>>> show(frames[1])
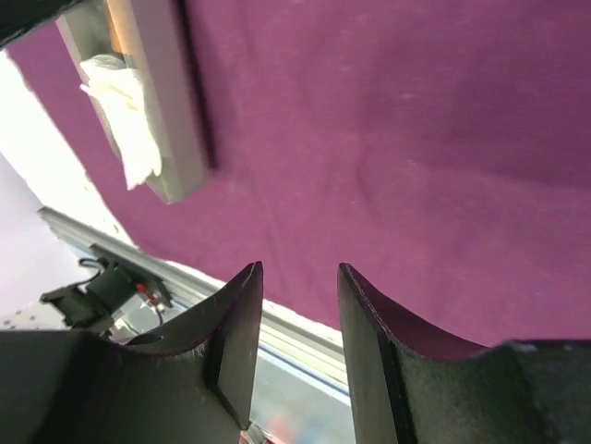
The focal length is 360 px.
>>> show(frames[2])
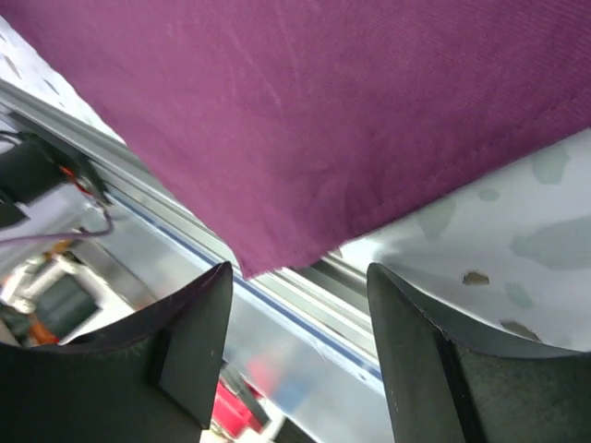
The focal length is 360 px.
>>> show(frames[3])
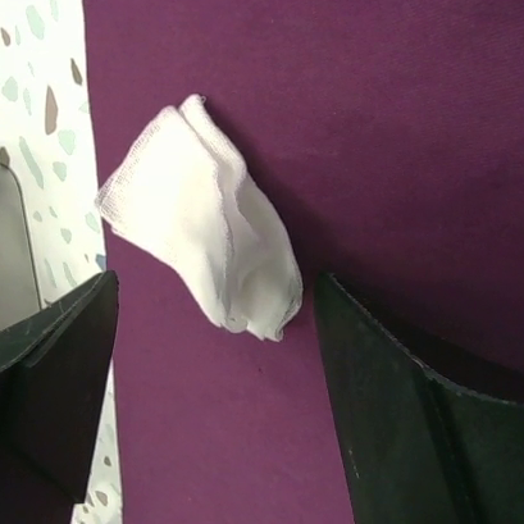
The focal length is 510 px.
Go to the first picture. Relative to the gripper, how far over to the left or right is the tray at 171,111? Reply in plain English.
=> 3.1 in left or so.
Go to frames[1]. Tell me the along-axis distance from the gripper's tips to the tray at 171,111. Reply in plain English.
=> Estimated 4.4 in.
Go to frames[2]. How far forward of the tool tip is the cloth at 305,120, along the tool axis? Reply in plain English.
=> 0.7 in from the fingertips.
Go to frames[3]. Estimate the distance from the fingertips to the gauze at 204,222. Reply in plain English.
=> About 0.8 in straight-line.
